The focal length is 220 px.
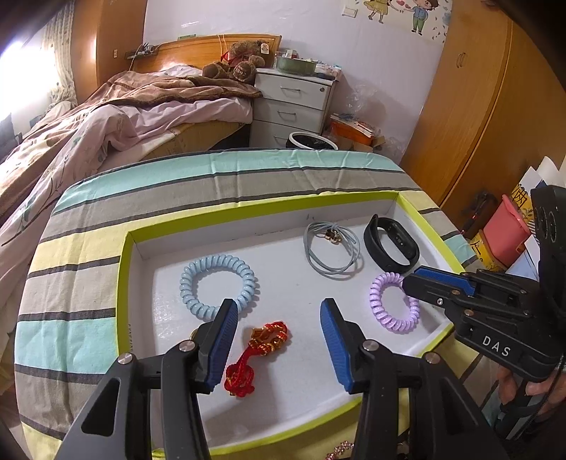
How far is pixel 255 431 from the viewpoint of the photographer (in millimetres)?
93

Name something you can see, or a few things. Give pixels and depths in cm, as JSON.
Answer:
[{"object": "red knot charm", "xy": [259, 351], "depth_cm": 12.1}]

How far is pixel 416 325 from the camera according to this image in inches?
5.97

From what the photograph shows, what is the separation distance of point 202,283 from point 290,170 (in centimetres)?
18.8

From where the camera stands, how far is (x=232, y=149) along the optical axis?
277 mm

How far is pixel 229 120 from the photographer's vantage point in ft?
2.809

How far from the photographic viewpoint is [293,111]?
96.8 cm

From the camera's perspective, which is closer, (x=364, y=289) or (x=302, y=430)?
(x=302, y=430)

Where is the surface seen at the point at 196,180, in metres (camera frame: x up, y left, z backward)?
(0.078, 0.099, -0.232)

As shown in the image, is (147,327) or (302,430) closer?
(302,430)

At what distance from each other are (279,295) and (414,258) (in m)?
0.138

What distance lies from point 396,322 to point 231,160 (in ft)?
0.858

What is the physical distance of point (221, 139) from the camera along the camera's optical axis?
933 mm

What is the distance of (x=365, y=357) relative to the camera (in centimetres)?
7.2

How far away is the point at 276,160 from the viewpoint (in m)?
0.281

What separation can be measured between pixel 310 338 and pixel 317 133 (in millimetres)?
1135

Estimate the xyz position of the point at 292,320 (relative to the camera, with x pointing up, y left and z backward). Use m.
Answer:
(-0.050, -0.008, -0.144)
